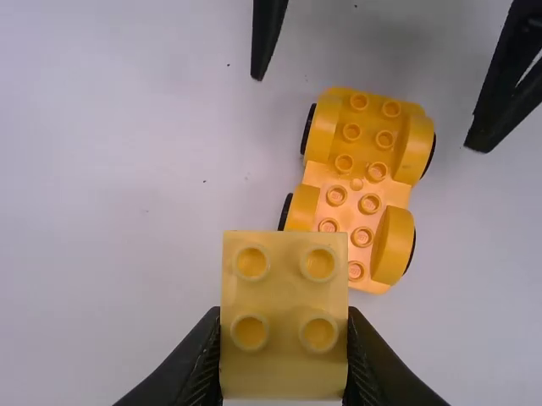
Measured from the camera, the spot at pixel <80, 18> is 0.202 meters away.
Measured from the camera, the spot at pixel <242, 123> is 0.186 meters away.
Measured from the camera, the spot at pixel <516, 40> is 0.133 meters away.
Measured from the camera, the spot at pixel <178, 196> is 0.181 meters away.
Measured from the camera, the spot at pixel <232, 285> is 0.083 meters away.
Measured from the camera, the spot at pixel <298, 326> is 0.081 meters away.
